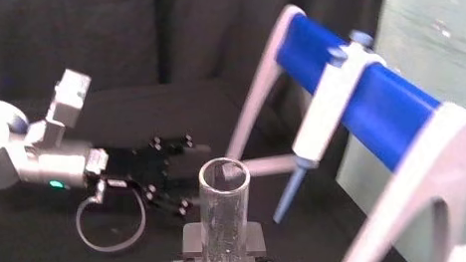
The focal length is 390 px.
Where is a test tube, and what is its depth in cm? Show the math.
Location: (225, 177)
Edges: (202, 236), (245, 236)
Size in pixels = 245 - 202 = 43 px
Physical size ~ 1.5 cm
Distance from the camera = focal length * physical size / size in pixels = 390 * 1.5 / 43 = 13.6 cm
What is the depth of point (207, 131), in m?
0.756
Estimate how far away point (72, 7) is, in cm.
78.8
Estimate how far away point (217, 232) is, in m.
0.138
